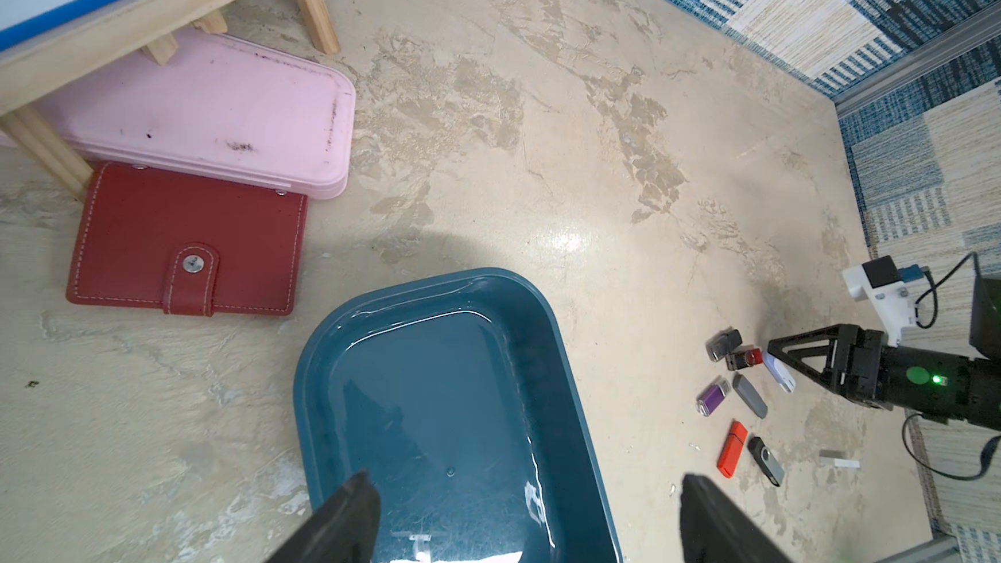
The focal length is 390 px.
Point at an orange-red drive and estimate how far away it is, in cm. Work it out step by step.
Pixel: (736, 439)
Edge pixels: (723, 475), (742, 425)
Span in the image = sqrt((742 - 723)**2 + (475 - 425)**2) = 53 px
Real span ~ 5.7 cm
Depth = focal length * real span / span in the image = 390 * 5.7 / 53 = 41.9 cm
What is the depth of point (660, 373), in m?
0.393
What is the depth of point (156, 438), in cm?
21.4
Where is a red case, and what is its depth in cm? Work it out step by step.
Pixel: (185, 244)
Edge pixels: (177, 313), (196, 176)
Span in the image = sqrt((196 - 177)**2 + (313 - 176)**2) = 138 px
Real span ~ 7.9 cm
Depth = focal length * real span / span in the image = 390 * 7.9 / 138 = 22.3 cm
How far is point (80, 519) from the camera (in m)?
0.195
